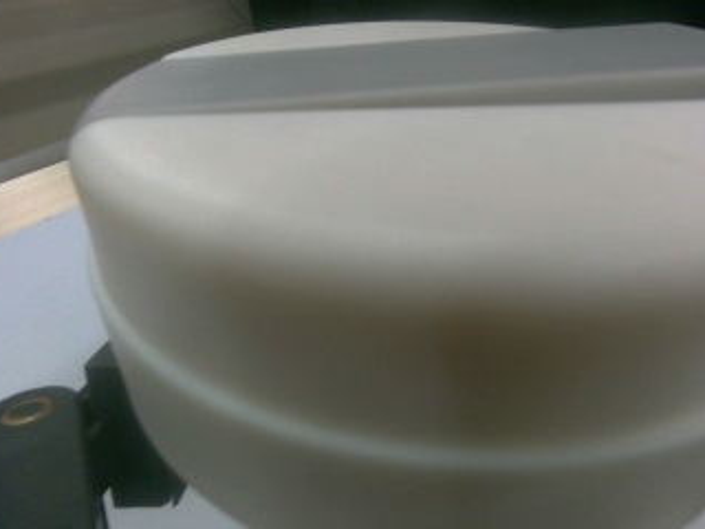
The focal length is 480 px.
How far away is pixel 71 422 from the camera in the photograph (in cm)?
6.4

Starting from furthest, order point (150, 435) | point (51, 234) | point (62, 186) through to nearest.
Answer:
point (62, 186)
point (51, 234)
point (150, 435)

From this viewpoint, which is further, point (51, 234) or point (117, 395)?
point (51, 234)

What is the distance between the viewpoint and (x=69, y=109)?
1257 mm

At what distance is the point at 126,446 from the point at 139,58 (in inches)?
58.90

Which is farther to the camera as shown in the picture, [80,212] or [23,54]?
[23,54]

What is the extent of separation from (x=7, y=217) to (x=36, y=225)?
6.7cm

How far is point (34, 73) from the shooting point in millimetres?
1169

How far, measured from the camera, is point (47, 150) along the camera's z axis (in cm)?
125.7

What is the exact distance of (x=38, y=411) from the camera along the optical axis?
0.218ft

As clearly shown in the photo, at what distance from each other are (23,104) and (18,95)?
0.069 ft

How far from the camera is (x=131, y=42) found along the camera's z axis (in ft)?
4.260

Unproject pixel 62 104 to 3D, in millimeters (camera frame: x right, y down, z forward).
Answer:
(-745, -412, 1241)

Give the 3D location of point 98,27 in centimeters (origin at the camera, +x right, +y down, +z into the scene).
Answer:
(-65.0, -60.6, 123.0)

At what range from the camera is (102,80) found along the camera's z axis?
1285mm

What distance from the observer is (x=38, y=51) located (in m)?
1.160

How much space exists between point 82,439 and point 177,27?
5.080 ft
